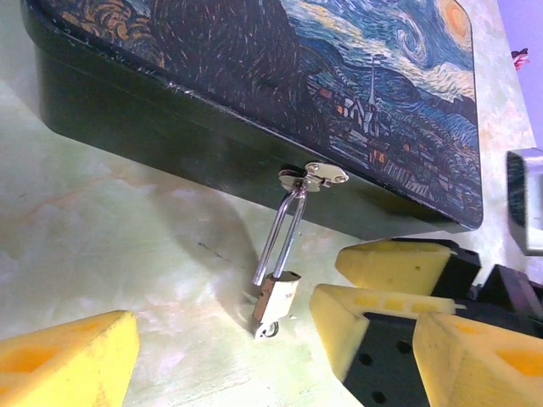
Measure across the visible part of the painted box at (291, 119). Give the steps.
Real span ≈ 25.6 cm
Endpoints: (42, 119), (476, 119)
Apparent span = 476 - 42 = 434 px
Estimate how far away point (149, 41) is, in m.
0.109
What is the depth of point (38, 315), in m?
0.147
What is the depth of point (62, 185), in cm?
16.2
